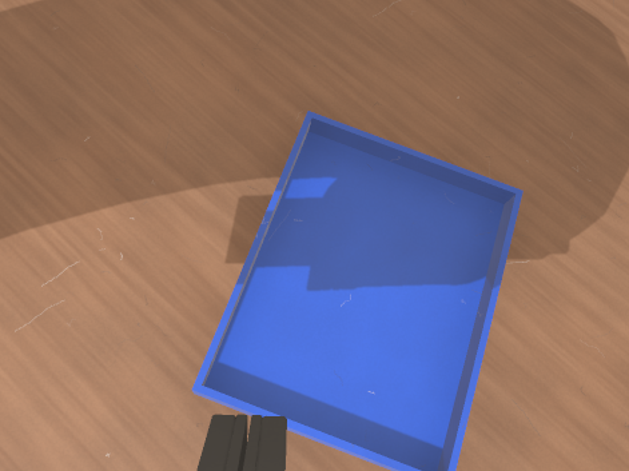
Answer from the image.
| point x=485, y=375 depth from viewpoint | 0.21m |
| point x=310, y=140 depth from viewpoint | 0.23m |
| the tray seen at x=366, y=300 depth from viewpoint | 0.21m |
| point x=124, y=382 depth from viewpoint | 0.20m |
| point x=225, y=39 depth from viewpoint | 0.25m |
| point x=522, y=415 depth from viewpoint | 0.21m |
